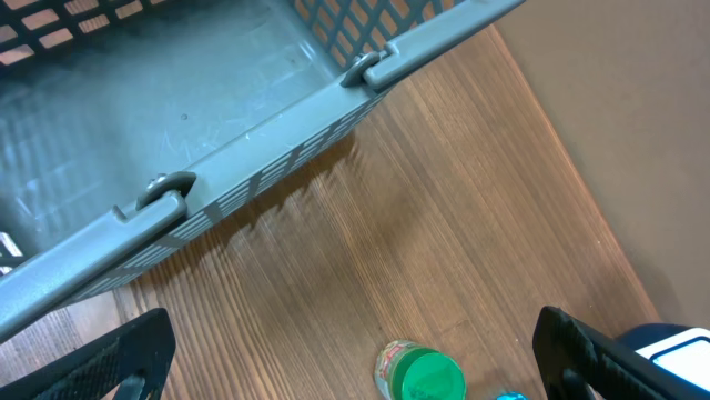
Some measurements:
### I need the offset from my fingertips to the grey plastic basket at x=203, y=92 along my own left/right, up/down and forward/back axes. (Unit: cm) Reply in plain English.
Move 16.6 cm left, 0.6 cm up and 33.1 cm forward.

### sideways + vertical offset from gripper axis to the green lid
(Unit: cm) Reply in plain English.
Roughly 7.5 cm right and 22.6 cm down.

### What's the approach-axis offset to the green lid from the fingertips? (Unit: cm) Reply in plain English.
The green lid: 15.5 cm.

